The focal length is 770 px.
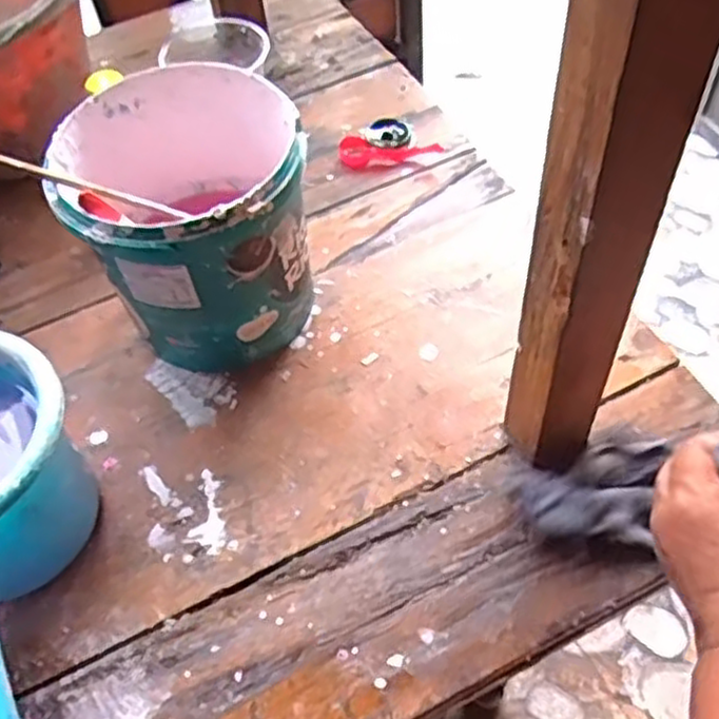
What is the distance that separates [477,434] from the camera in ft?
1.73

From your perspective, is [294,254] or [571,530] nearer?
[571,530]

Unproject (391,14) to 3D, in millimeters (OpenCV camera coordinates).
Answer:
(49, -531, 1184)

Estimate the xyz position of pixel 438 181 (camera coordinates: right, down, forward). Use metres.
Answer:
(0.069, -0.156, 0.677)

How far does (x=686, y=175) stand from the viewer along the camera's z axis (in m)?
1.59

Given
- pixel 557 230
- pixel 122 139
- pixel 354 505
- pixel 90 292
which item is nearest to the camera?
pixel 557 230

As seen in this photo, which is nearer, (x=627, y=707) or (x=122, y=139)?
(x=122, y=139)

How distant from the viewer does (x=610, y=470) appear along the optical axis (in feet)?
1.57

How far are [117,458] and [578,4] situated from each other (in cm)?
41.0

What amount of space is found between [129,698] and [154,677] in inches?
0.69

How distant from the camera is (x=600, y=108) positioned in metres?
0.29

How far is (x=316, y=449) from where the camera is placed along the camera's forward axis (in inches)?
20.87

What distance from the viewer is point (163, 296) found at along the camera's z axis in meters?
0.50

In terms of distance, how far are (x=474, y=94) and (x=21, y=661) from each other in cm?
184.8

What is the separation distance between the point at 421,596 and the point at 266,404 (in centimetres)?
17.7

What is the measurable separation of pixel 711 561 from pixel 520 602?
0.12 meters

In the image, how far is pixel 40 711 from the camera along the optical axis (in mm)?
444

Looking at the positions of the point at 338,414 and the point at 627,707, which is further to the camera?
the point at 627,707

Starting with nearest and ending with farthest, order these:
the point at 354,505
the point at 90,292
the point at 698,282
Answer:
the point at 354,505
the point at 90,292
the point at 698,282

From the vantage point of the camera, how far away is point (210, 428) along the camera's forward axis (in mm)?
547

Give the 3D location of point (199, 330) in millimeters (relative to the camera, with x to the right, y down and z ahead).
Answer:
(-110, -20, 529)

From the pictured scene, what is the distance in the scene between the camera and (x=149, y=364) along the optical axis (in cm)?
58.3

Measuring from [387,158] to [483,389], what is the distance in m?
0.25
